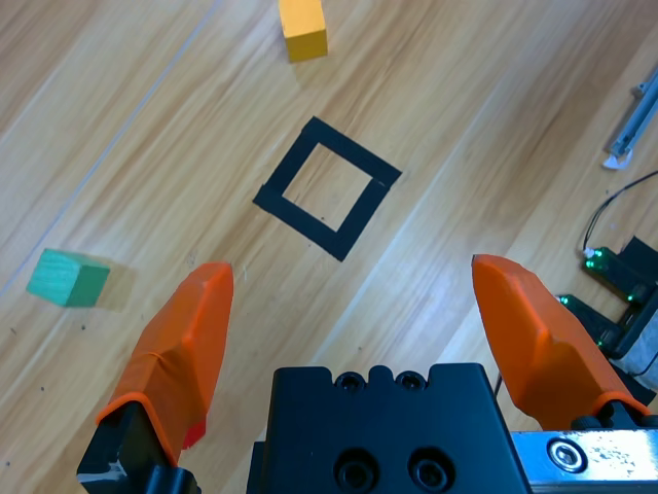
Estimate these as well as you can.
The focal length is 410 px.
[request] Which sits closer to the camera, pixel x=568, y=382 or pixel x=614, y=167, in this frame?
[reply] pixel x=568, y=382
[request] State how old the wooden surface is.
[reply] The photo doesn't show the age of the wooden surface, so I can't tell.
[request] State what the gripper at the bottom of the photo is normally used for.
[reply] It is normally used for grasping and holding objects.
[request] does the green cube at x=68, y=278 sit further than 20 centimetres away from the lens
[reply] yes
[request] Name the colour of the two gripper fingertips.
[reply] Orange
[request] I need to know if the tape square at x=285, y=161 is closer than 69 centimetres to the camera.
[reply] yes
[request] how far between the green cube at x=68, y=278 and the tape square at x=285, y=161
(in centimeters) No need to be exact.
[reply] 22 centimetres
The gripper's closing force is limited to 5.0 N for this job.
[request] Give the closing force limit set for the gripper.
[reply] 5.0 N
